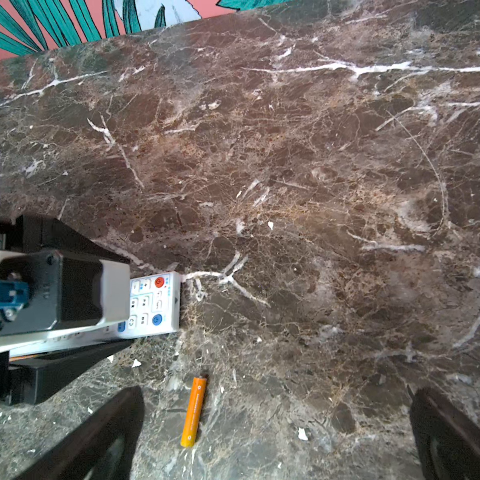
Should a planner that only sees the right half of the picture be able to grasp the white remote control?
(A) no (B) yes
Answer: (A)
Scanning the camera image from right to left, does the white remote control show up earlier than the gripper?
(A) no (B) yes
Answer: (A)
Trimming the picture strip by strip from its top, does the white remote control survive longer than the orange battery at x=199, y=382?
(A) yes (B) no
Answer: (B)
